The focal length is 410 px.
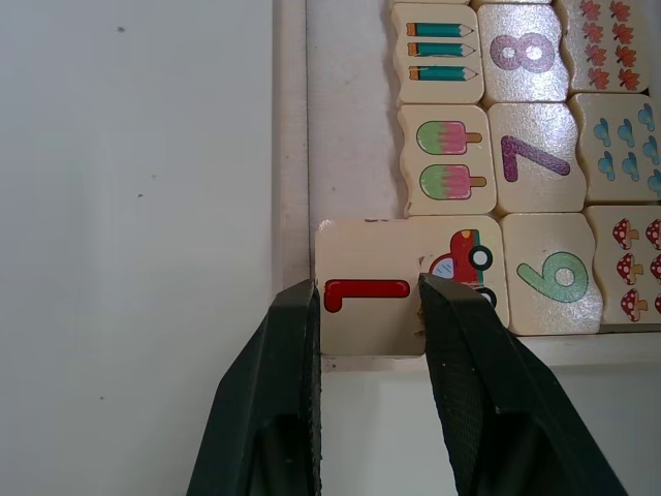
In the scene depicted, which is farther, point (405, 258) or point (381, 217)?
point (381, 217)

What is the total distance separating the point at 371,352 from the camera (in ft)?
0.310

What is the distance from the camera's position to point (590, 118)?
0.420 feet

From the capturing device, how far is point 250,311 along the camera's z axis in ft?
0.382

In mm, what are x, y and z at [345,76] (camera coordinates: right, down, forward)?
(5, -54, 129)

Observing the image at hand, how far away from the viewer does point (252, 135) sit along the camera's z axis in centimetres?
12.5

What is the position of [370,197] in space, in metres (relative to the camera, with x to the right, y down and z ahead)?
(0.012, -0.015, 0.122)

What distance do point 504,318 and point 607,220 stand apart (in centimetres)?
4.5

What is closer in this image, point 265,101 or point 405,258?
point 405,258

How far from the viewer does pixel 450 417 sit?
0.077 m

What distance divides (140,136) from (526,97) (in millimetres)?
121

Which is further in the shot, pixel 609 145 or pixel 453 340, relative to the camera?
pixel 609 145

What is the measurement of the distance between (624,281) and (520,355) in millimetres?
78

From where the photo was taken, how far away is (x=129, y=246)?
0.118 m

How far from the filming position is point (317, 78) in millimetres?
129

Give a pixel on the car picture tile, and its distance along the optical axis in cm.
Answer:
[459, 258], 11.7 cm

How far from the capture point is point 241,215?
0.121 metres

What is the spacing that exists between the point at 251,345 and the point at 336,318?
0.028 meters
